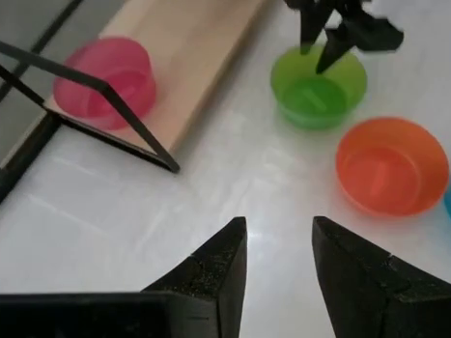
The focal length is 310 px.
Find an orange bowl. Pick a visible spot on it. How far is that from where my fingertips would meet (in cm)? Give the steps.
Where the fingertips would meet: pixel (280, 231), depth: about 11.0 cm
Orange bowl: pixel (393, 167), depth: about 37.8 cm
Forward = object depth - fingertip depth = 37.8 - 11.0 = 26.8 cm
Right of the fingertips: about 16.2 cm
Down from the fingertips: about -3.0 cm
Straight-line distance = sqrt(forward^2 + right^2 + down^2) = sqrt(26.8^2 + 16.2^2 + (-3.0)^2) = 31.5 cm
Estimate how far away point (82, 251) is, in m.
0.379
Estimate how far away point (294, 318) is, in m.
0.330
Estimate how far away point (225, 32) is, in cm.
43.0
